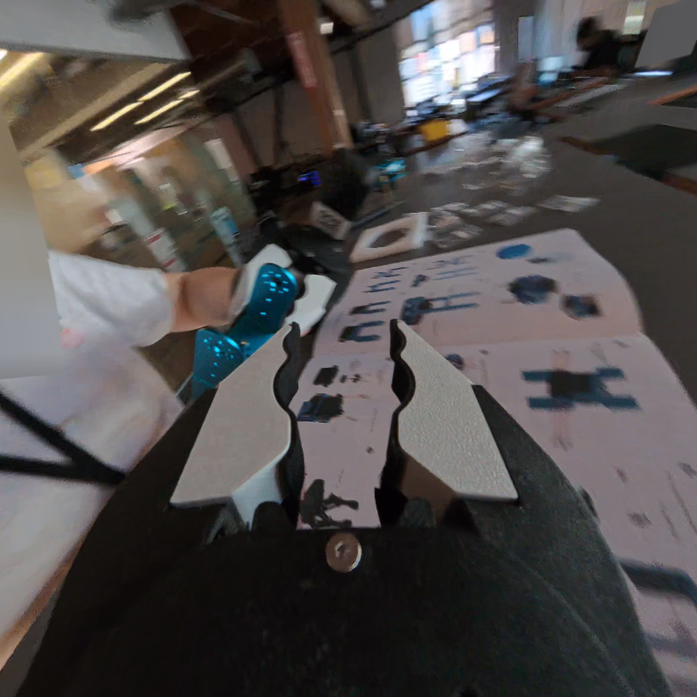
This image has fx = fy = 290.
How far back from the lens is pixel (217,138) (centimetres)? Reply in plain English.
Pixel (217,138) sits about 368.9 centimetres away.
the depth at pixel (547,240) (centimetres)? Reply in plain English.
I'd estimate 35.5 centimetres.
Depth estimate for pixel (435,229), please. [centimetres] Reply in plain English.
Depth: 49.6 centimetres.
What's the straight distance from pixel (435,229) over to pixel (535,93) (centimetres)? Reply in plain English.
I'd say 443.7 centimetres.
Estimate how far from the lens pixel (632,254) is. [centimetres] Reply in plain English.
Maybe 28.6 centimetres.
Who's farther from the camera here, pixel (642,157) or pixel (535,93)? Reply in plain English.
Pixel (535,93), I'd say.
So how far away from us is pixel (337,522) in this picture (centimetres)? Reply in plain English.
Estimated at 18.9 centimetres.
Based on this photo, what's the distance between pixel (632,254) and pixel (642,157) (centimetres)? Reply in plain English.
Roughly 29.9 centimetres in a straight line.
